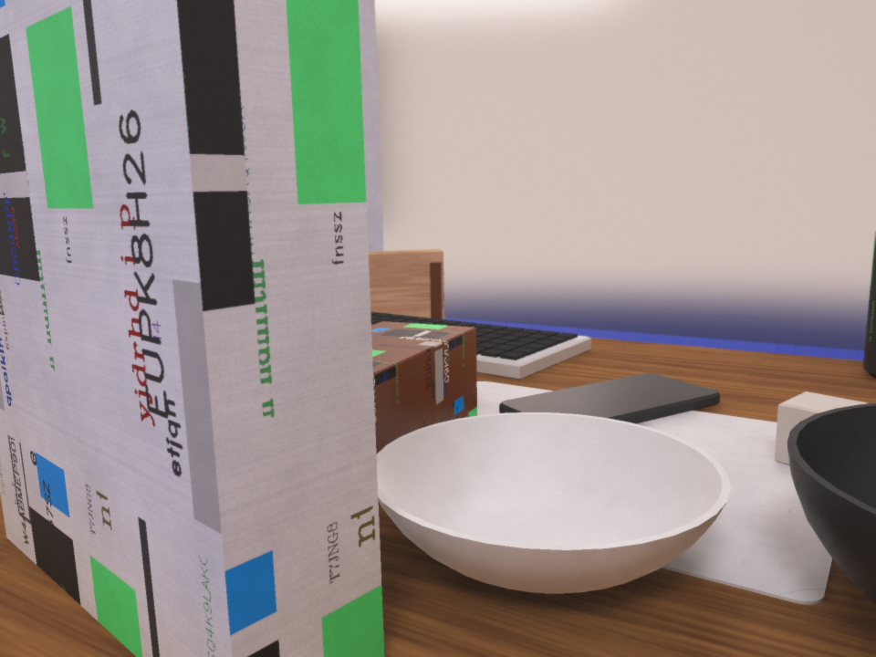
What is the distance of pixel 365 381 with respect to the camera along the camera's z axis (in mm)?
216

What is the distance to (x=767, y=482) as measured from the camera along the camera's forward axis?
367 mm

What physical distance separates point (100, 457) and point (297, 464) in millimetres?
78

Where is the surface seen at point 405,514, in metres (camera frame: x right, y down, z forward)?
(-0.011, 0.066, 0.254)

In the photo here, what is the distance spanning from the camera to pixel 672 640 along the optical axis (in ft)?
0.796

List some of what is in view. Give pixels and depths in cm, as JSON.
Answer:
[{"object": "phone", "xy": [620, 399], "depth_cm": 48.8}]

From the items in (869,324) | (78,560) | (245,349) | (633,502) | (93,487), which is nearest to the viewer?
(245,349)

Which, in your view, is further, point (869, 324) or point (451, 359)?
point (869, 324)

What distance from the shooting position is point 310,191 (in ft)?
0.635

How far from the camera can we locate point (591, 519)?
32.1 centimetres

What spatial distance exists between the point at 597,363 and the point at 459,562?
0.407 meters

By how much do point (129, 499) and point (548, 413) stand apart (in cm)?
20.8

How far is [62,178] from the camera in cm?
22.0

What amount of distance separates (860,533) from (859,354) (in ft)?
15.129

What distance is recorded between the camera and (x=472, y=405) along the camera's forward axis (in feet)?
1.513

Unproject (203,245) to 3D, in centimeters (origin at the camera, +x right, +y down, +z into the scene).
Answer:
(-5.6, -2.0, 17.2)

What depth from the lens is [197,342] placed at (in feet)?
0.585

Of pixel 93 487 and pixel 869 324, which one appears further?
pixel 869 324
